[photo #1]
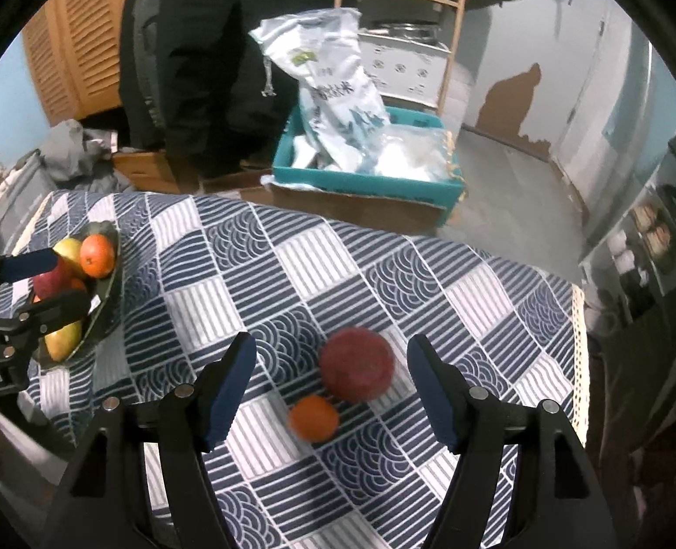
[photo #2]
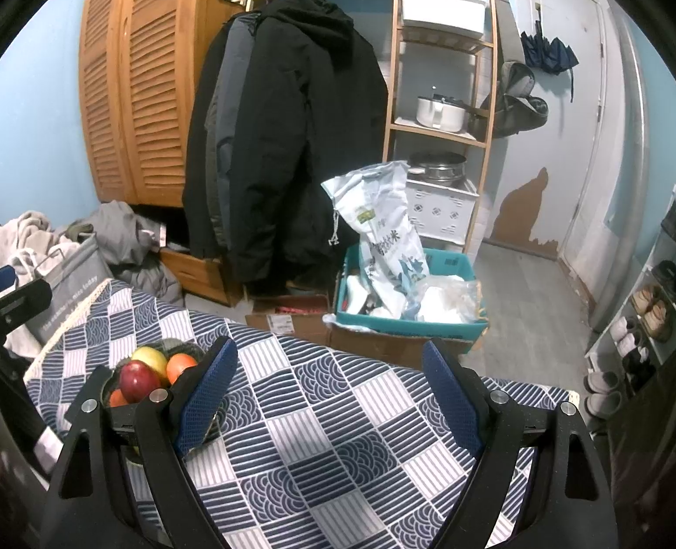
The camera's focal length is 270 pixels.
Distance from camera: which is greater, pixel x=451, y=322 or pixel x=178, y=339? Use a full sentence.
Between pixel x=451, y=322 and pixel x=178, y=339, the object deeper in the scene is pixel x=451, y=322.
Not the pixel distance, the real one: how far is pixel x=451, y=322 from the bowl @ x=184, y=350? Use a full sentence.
The distance separating pixel x=451, y=322 and the bowl @ x=184, y=350 is roughly 556 mm.
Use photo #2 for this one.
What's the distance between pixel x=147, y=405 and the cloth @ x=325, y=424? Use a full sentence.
The direct distance between pixel x=147, y=405 and the cloth @ x=325, y=424 works out to 356 mm.
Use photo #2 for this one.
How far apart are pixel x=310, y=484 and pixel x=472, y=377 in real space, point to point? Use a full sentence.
Pixel x=472, y=377 lies at a distance from pixel x=310, y=484 of about 335 mm.
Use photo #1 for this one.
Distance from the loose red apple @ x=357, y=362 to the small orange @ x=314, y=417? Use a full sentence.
A straight line from the small orange @ x=314, y=417 to the loose red apple @ x=357, y=362 would be 62 mm long.
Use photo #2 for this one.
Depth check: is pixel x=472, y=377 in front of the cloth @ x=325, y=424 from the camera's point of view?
yep
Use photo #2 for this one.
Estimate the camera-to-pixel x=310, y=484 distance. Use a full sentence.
Pixel x=310, y=484 appears at a camera distance of 288 mm.
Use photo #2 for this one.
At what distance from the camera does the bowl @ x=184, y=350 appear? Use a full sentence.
The depth of the bowl @ x=184, y=350 is 411 mm.
